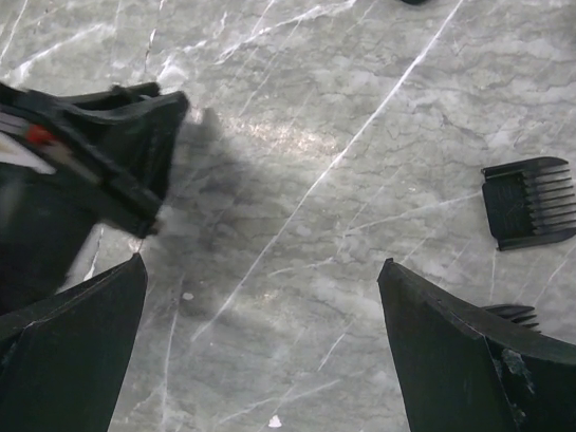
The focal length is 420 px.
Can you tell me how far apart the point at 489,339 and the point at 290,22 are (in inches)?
10.15

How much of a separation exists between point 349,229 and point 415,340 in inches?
6.35

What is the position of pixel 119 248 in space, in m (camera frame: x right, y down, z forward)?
(-0.129, 0.025, 0.315)

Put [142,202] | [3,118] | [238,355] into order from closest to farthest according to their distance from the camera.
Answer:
[3,118]
[142,202]
[238,355]

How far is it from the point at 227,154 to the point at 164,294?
11.3 centimetres

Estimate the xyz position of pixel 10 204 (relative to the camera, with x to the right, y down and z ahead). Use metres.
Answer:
(-0.126, -0.005, 0.184)

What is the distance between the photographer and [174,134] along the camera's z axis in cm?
27.1

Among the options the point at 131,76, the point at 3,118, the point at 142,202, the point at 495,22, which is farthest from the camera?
the point at 131,76

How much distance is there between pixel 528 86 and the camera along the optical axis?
24.7 cm

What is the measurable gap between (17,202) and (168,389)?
18.4cm

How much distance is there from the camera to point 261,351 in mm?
287

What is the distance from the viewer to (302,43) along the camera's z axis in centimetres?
28.0

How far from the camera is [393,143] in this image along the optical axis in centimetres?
26.6

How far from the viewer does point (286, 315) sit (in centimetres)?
28.2

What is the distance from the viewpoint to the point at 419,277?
12.5 centimetres

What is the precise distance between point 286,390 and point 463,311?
0.700ft

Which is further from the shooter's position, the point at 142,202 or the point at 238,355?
the point at 238,355

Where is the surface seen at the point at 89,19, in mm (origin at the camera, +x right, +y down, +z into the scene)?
(-157, -155, 322)

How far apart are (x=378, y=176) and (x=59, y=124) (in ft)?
0.598

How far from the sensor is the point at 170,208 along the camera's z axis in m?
0.304

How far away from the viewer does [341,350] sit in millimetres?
273

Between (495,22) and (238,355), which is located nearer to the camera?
(495,22)

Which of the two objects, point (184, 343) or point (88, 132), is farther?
point (184, 343)
